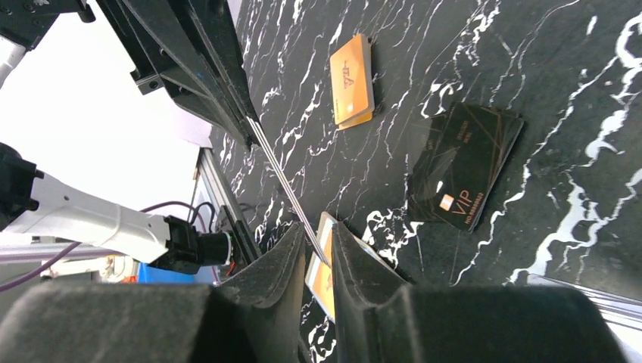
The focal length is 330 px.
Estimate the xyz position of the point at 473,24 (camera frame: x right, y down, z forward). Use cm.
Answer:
(11.9, -12.5, 25.4)

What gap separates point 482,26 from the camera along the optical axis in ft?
0.814

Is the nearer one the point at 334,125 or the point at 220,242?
the point at 334,125

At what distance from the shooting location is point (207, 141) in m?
0.820

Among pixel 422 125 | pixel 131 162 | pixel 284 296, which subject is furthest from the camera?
pixel 131 162

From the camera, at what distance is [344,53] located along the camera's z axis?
365 mm

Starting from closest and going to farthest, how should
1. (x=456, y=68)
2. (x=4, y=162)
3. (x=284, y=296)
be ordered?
1. (x=284, y=296)
2. (x=456, y=68)
3. (x=4, y=162)

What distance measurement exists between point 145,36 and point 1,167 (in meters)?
0.293

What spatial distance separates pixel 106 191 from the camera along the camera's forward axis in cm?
78.0

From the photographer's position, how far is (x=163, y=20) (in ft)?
0.572

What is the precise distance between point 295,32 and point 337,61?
0.493ft

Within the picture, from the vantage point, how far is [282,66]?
1.678 feet

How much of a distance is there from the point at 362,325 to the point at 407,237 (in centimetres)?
26.0

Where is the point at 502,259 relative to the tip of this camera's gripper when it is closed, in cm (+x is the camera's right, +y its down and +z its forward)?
(12.8, 3.3, 7.8)

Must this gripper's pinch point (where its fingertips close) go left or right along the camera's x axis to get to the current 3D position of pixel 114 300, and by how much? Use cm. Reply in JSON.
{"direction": "left", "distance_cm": 1.9}

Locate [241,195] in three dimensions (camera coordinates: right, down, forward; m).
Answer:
(-0.152, 0.020, 0.623)

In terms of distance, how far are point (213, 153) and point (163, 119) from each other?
5.21 inches

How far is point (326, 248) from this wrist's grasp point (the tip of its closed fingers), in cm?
22.9

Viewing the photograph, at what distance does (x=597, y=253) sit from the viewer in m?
0.185

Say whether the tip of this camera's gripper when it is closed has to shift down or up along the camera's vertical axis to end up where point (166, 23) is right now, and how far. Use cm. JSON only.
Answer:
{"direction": "up", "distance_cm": 10.6}

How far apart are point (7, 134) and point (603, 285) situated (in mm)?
897

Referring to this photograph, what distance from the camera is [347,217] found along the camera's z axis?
1.197 feet

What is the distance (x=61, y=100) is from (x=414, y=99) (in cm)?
69.0

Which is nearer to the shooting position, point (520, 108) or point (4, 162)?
point (520, 108)

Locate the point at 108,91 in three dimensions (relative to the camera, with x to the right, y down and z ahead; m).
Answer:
(-0.435, -0.190, 0.665)

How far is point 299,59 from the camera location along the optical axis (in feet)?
1.548

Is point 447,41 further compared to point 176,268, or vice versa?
point 176,268
